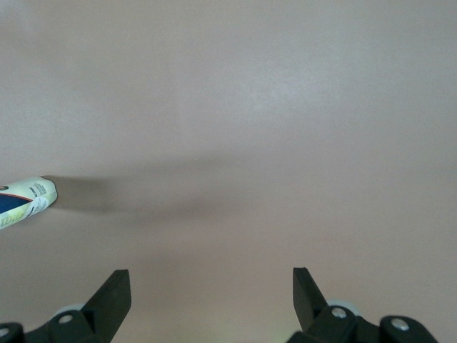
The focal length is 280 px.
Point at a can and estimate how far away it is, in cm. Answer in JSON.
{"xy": [24, 198], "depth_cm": 49.8}
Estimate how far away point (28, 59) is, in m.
0.563
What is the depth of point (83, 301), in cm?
66.4
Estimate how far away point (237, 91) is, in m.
0.568
